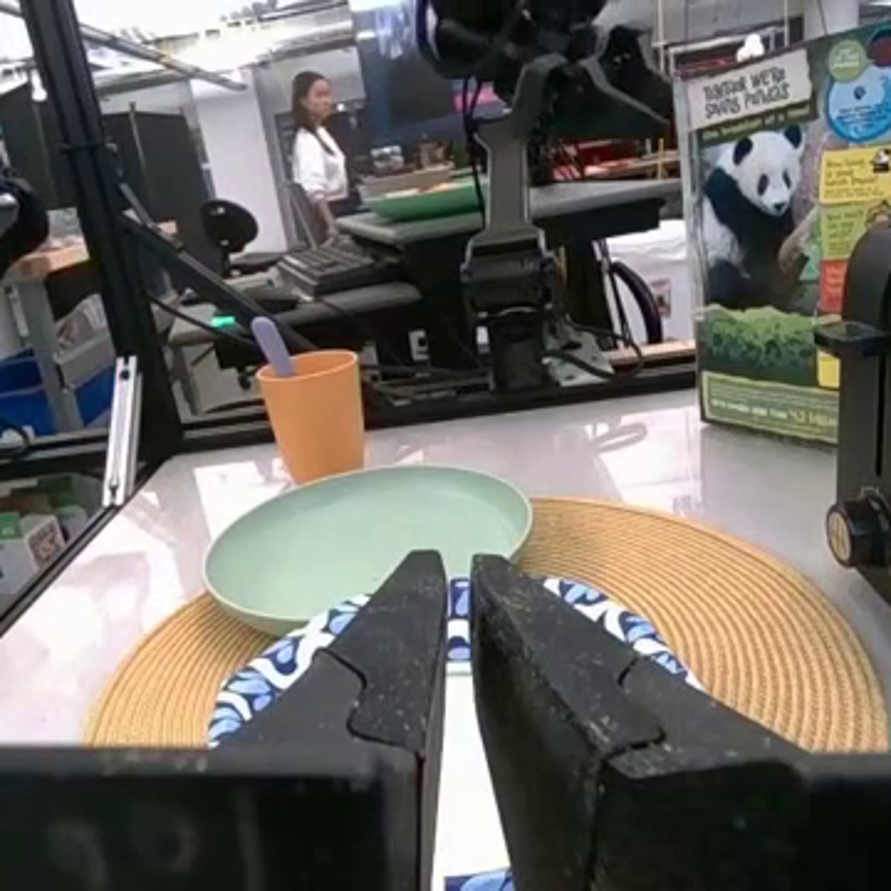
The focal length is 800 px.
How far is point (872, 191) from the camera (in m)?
0.476
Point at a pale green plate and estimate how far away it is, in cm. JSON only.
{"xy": [315, 545], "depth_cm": 56.0}
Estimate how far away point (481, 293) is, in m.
0.760
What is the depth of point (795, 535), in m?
0.464
